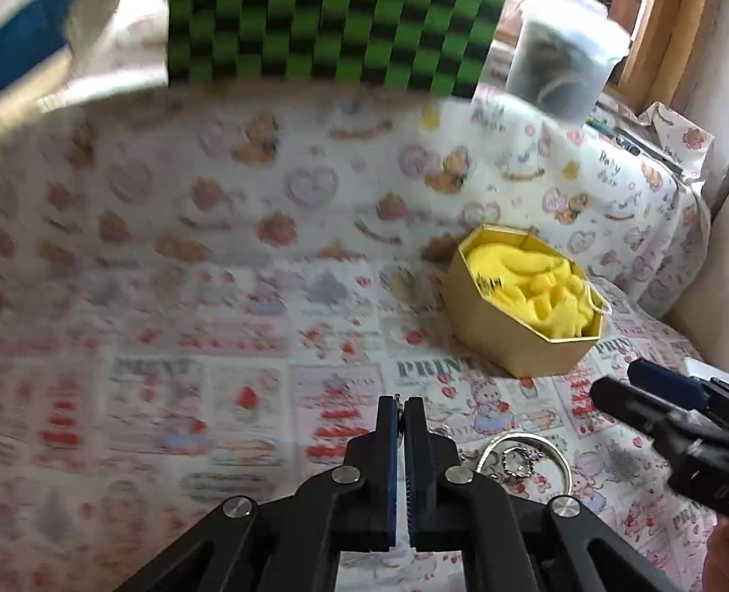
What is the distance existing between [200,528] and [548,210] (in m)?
0.312

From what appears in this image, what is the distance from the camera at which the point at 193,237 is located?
0.233m

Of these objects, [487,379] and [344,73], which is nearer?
[344,73]

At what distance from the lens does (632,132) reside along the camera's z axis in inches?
11.55

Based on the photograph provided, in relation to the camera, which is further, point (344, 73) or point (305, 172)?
point (305, 172)

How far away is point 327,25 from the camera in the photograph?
0.133 meters

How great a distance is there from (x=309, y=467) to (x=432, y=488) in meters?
0.100

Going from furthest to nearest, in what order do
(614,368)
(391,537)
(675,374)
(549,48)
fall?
(614,368) > (549,48) > (675,374) > (391,537)

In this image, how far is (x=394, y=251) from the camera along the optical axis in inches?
10.96

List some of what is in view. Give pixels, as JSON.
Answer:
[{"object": "thin silver metal bangle", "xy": [564, 462]}, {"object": "small sparkling ring", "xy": [518, 462]}]

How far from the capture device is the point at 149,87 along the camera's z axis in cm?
15.1

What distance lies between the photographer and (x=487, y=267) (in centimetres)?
25.0

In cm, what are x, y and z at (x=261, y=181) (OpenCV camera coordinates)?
(-6.9, -7.6, 21.5)

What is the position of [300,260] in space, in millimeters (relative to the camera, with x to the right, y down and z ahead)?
(-49, -27, 261)

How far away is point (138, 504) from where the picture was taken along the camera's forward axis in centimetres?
11.8

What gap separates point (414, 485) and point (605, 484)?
17.4cm

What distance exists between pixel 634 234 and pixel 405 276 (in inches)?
10.44

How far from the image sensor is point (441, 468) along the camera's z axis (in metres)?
0.080
